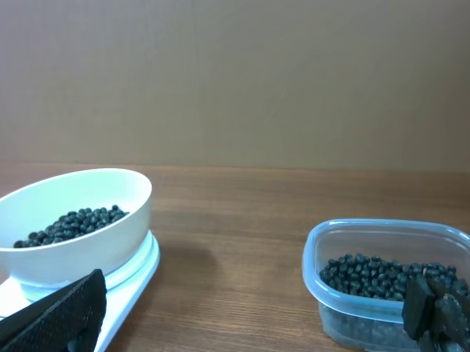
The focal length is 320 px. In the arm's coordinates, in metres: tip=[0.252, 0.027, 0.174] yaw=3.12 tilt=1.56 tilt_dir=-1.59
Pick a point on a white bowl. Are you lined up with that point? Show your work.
White bowl: pixel (49, 265)
Going straight down, the gripper lands: below the picture
Offset right in the picture ≈ -0.188 m
Offset up in the picture ≈ 0.141 m
Picture right, in the arm's axes = (cos(yaw), sin(yaw)) = (cos(3.12), sin(3.12)) = (-1.000, 0.022)
Picture up, in the arm's axes = (-sin(yaw), cos(yaw)) = (-0.022, -1.000)
Move = offset right · picture right + offset up · picture up = -0.188 · (-1.000, 0.022) + 0.141 · (-0.022, -1.000) = (0.185, -0.145) m
Goal = tip + move = (0.252, 0.027) + (0.185, -0.145) = (0.437, -0.118) m
Distance to move = √(0.185² + (-0.145)²) = 0.235 m
Lined up (within 0.02 m)? 0.235 ≥ 0.02, so no
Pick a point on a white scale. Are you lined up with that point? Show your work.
White scale: pixel (14, 294)
Going straight down, the gripper lands: below the picture
Offset right in the picture ≈ -0.260 m
Offset up in the picture ≈ 0.166 m
Picture right, in the arm's axes = (cos(yaw), sin(yaw)) = (cos(3.12), sin(3.12)) = (-1.000, 0.022)
Picture up, in the arm's axes = (-sin(yaw), cos(yaw)) = (-0.022, -1.000)
Move = offset right · picture right + offset up · picture up = -0.260 · (-1.000, 0.022) + 0.166 · (-0.022, -1.000) = (0.256, -0.172) m
Goal = tip + move = (0.252, 0.027) + (0.256, -0.172) = (0.508, -0.145) m
Distance to move = √(0.256² + (-0.172)²) = 0.308 m
Lined up (within 0.02 m)? 0.308 ≥ 0.02, so no
